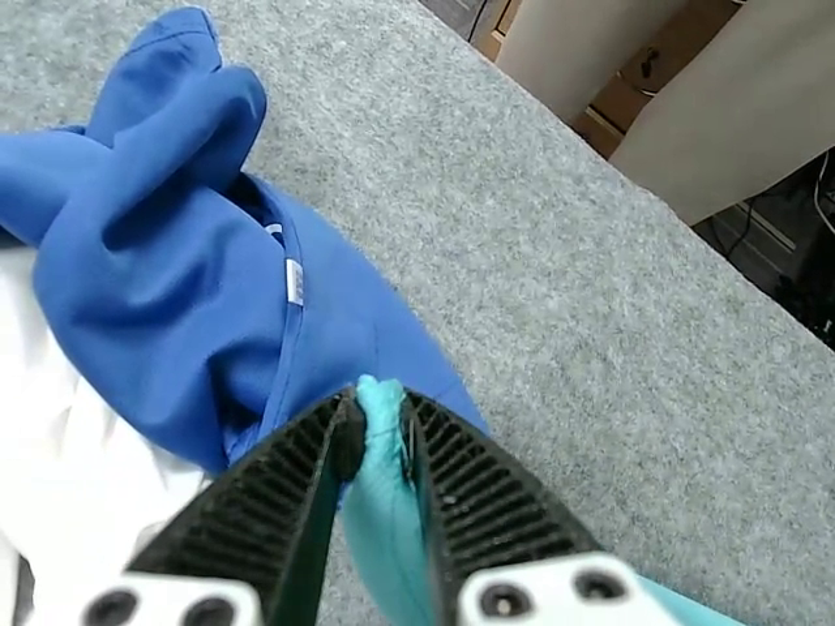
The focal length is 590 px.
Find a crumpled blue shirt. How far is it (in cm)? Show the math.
Position in the image: (158, 261)
Opposite edges: (88, 380), (324, 221)
Apparent size = √((324 - 88)² + (380 - 221)²) = 285 px
Real size ≈ 9.7 cm
Distance from the camera = focal length × real size / apparent size = 590 × 9.7 / 285 = 20.1 cm
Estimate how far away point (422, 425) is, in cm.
11.7
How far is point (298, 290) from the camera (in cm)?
19.6
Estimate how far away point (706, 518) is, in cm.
25.6
